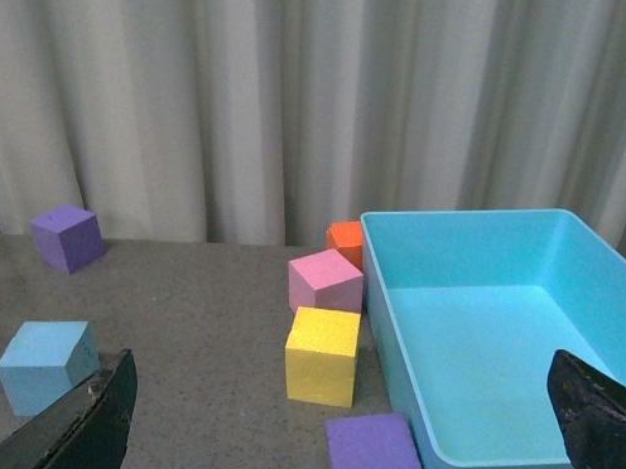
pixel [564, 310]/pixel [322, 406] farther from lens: Pixel [564, 310]
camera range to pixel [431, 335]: 53.2 cm
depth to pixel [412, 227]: 57.7 cm
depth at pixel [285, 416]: 43.5 cm
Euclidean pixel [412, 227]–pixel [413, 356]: 14.9 cm
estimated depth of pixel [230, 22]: 57.5 cm
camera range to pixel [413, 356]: 50.5 cm
